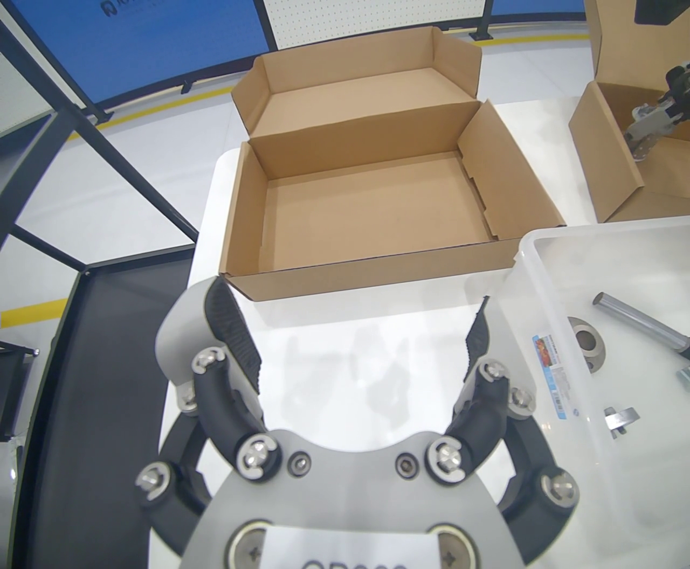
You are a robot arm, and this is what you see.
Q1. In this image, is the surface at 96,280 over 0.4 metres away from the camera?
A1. Yes.

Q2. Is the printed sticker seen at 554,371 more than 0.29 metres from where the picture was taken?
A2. No.

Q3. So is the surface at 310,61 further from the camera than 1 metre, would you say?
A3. No.

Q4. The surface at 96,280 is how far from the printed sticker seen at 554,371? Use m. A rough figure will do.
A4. 0.81

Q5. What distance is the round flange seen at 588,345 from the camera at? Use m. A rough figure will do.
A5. 0.22

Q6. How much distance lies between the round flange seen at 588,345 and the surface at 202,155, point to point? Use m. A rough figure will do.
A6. 1.53

